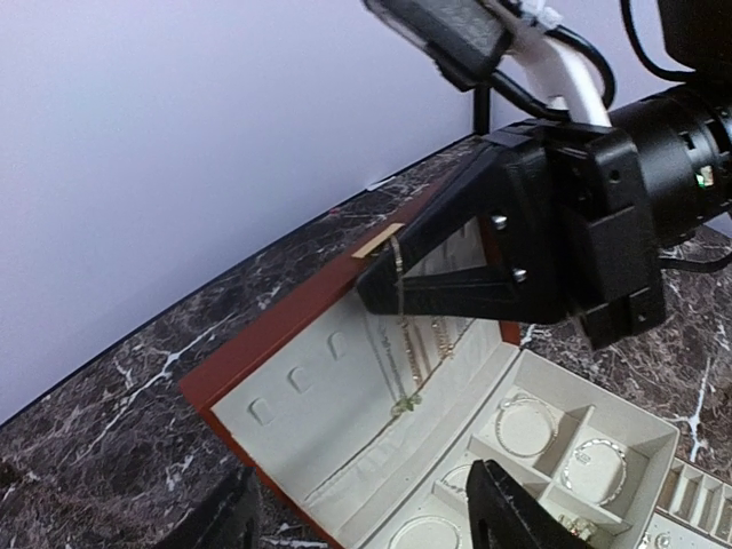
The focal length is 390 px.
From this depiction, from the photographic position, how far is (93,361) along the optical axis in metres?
0.479

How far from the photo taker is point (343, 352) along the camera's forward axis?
0.685 feet

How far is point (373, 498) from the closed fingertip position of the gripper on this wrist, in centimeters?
19.6

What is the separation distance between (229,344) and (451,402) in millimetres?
198

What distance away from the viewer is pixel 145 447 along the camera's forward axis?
356 millimetres

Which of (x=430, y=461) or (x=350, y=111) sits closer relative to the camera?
(x=430, y=461)

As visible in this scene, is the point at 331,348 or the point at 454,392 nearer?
the point at 331,348

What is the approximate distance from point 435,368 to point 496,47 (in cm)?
22.0

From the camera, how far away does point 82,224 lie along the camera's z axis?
40.9 cm

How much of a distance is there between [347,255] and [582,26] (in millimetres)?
726

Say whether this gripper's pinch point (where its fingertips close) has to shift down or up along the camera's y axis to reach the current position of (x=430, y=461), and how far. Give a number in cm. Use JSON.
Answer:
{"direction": "down", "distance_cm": 8.5}

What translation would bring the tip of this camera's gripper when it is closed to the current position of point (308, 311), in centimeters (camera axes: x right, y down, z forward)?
(-2.4, -3.8, 8.1)

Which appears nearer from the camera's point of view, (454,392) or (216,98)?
(454,392)

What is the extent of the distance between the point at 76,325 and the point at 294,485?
435 mm

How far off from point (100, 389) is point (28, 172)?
285mm

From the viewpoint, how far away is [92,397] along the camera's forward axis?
1.348ft

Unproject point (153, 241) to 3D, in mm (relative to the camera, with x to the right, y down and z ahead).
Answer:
(-278, -47, 489)

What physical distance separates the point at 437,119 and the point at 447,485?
698mm

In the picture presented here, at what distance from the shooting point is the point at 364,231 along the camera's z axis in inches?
23.25

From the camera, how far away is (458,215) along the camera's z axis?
128mm

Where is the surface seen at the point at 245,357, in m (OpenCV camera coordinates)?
(-0.048, 0.035, 0.162)

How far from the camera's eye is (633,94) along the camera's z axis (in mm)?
554

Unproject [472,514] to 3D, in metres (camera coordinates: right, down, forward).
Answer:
(0.029, 0.059, 0.082)

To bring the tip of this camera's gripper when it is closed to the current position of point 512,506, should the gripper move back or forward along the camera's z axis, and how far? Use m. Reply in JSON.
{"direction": "back", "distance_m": 0.026}

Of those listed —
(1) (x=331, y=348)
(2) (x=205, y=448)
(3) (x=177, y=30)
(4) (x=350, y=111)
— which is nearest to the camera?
(1) (x=331, y=348)

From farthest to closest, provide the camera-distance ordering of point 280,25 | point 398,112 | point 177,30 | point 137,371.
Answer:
point 398,112 > point 280,25 > point 137,371 > point 177,30

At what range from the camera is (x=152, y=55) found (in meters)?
0.378
